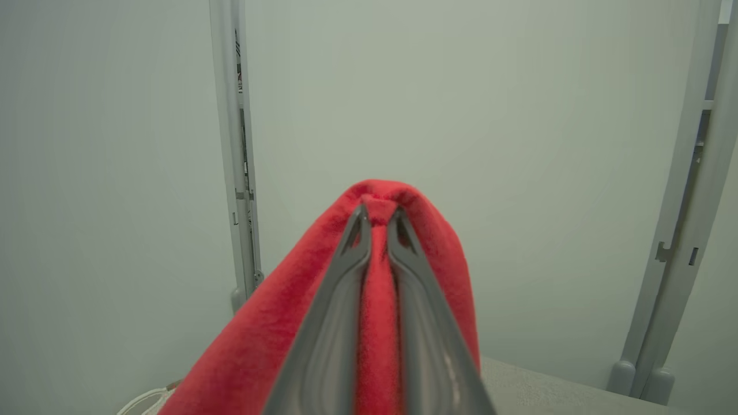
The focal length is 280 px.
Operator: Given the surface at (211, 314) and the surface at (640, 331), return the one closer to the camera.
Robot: The surface at (640, 331).
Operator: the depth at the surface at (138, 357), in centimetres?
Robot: About 55.2 centimeters.
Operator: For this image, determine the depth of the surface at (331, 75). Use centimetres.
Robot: About 66.3 centimeters.
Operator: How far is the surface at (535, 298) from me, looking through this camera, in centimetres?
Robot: About 59.3 centimeters.
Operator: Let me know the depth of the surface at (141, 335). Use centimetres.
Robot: About 55.5 centimeters.
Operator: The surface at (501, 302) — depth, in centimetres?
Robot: About 62.2 centimeters.
